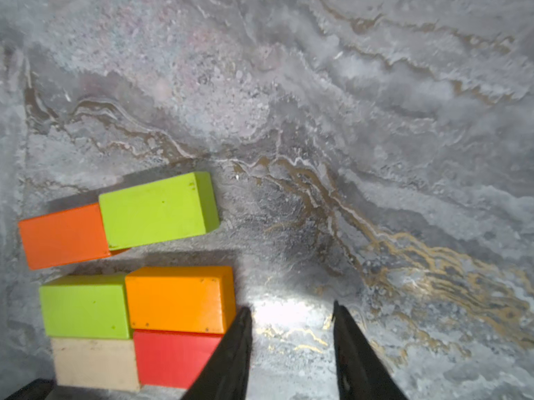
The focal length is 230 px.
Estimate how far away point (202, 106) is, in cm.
12.7
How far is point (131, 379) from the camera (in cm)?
13.3
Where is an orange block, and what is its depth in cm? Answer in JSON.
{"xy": [183, 300], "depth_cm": 12.1}
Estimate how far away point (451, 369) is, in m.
0.113
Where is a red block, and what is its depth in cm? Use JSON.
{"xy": [172, 354], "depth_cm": 12.5}
